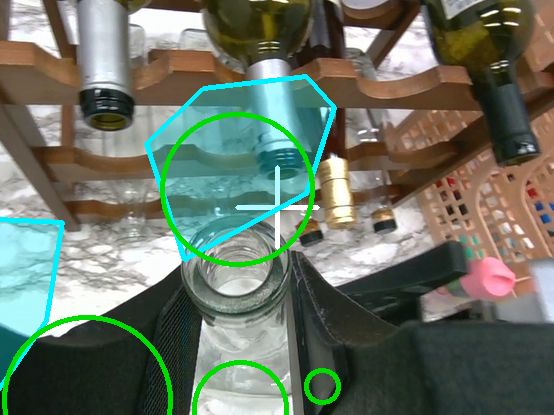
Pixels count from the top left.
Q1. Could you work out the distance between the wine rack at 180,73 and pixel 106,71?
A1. Approximately 40 millimeters.

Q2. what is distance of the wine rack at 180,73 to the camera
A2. Approximately 216 millimeters.

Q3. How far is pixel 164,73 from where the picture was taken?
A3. Approximately 215 millimeters.

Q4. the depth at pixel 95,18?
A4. Approximately 203 millimeters.

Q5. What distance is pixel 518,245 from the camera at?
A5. Approximately 523 millimeters.

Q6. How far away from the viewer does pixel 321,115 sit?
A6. Approximately 358 millimeters.

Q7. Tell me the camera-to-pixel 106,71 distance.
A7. Approximately 196 millimeters.

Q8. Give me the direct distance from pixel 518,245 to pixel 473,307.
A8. Approximately 385 millimeters.

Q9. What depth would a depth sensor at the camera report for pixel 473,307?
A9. Approximately 209 millimeters.

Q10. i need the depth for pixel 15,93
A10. Approximately 204 millimeters.

